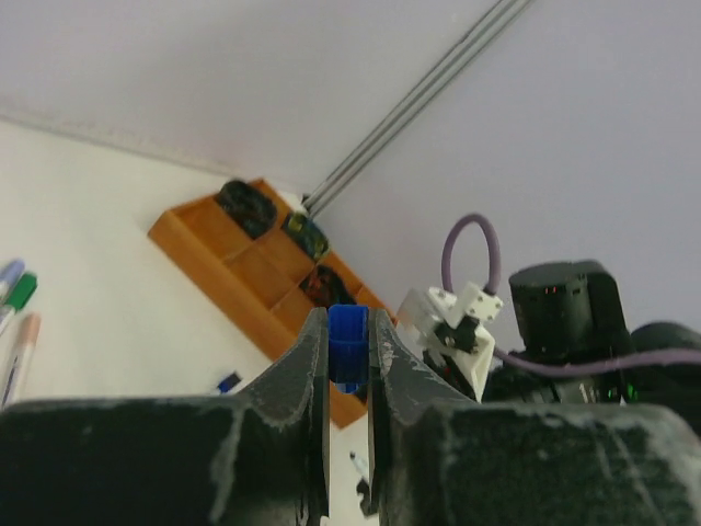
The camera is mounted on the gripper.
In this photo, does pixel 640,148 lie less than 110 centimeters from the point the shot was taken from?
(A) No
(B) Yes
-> (B)
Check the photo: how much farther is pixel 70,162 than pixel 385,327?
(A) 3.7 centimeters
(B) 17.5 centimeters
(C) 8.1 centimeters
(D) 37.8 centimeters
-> (D)
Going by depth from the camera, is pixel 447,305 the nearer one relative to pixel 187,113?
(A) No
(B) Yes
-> (B)
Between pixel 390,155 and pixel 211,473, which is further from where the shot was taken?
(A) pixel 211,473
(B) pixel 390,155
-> (B)
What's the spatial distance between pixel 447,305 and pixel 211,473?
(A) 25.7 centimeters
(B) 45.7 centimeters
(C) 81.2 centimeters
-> (A)
